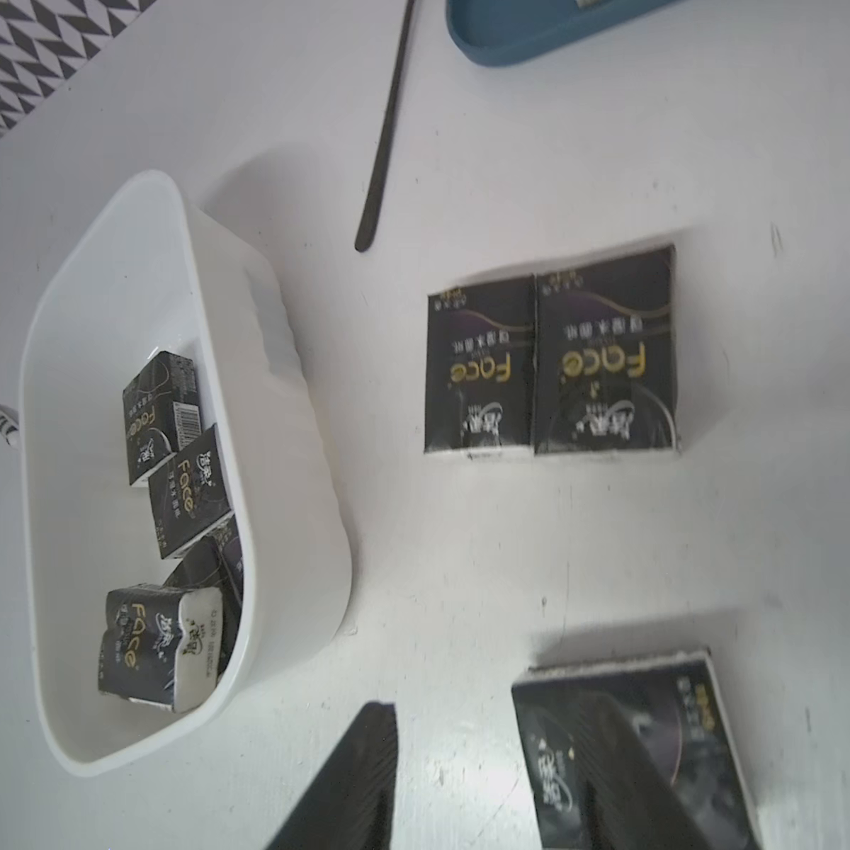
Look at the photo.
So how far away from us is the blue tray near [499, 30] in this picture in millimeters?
roughly 208 mm
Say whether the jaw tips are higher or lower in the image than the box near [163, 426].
lower
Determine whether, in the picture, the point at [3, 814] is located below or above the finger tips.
below
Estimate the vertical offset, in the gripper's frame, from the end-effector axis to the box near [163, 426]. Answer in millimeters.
down by 28 mm
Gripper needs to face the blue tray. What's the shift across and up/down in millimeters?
right by 20 mm and up by 144 mm
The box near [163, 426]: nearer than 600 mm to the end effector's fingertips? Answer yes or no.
yes
